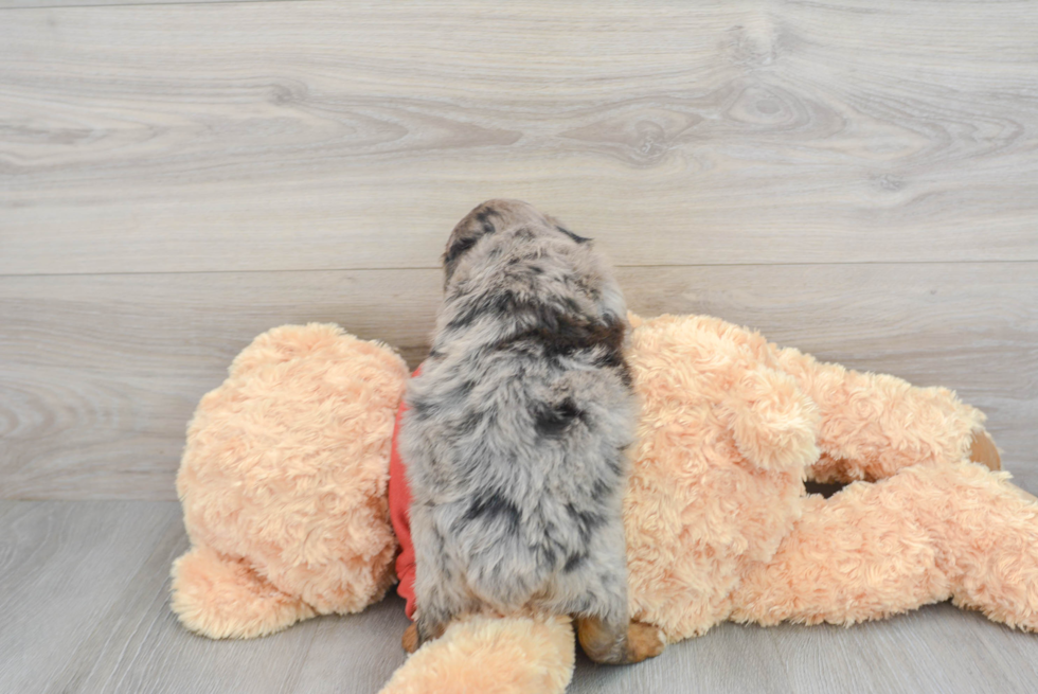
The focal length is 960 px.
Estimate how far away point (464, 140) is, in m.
0.671
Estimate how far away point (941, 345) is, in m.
0.699
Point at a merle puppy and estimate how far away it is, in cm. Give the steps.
Location: (524, 436)
Opposite edges: (512, 200), (531, 610)
Span in pixels = sqrt((531 - 512)^2 + (610 - 200)^2) = 410 px
Physical span: about 23.0 cm
Depth = focal length * physical span / span in pixels = 960 * 23.0 / 410 = 53.9 cm
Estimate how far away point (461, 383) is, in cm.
54.2
